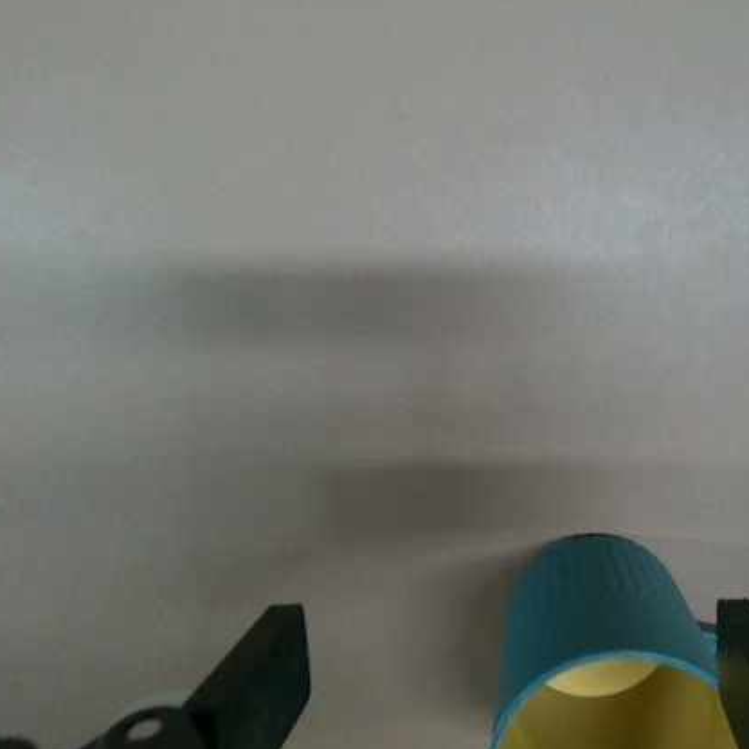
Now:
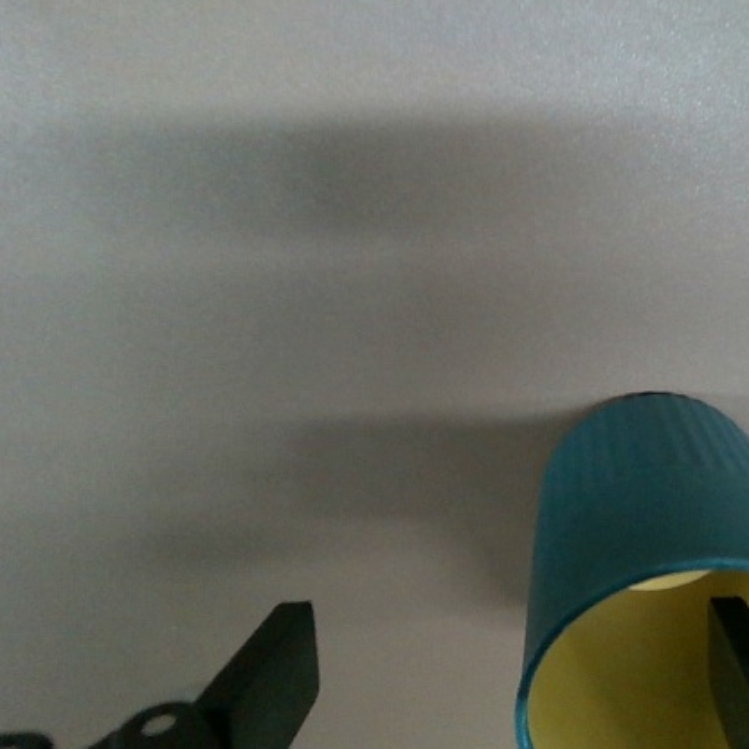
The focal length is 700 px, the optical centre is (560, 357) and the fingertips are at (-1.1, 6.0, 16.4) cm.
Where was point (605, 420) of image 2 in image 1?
[557, 552]
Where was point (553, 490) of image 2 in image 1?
[516, 603]
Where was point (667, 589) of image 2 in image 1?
[605, 693]
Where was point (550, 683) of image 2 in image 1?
out of view
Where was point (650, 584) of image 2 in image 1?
[589, 675]
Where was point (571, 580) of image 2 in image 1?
[529, 664]
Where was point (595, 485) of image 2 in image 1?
[547, 596]
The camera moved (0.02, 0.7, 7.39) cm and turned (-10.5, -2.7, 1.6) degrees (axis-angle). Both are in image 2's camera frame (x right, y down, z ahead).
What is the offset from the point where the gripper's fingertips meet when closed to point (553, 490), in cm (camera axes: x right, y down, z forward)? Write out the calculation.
Same point in image 1: (516, 603)
Lens distortion: small, but the parallax is too slight for a reliable depth
Depth by eye ≈ 19.6 cm
Right of the camera = (x - centre x) · depth / focal length = (553 - 560) · 19.6 / 700 = -0.2 cm
Down from the camera = (y - centre y) · depth / focal length = (490 - 357) · 19.6 / 700 = 3.7 cm
Offset = (right, down, depth) - fingertips = (-0.2, 3.7, 19.6) - (-1.1, 6.0, 16.4) = (0.9, -2.3, 3.2) cm
Between the fingers? no
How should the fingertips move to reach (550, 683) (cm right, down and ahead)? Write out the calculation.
Same point in image 1: out of view, so can't triangulate
Depth by eye ≈ 17.5 cm
Right of the camera = (x - centre x) · depth / focal length = (550 - 560) · 17.5 / 700 = -0.2 cm
Down from the camera = (y - centre y) · depth / focal length = (683 - 357) · 17.5 / 700 = 8.2 cm
Offset = (right, down, depth) - fingertips = (-0.2, 8.2, 17.5) - (-1.1, 6.0, 16.4) = (0.9, 2.2, 1.1) cm
Between the fingers? no
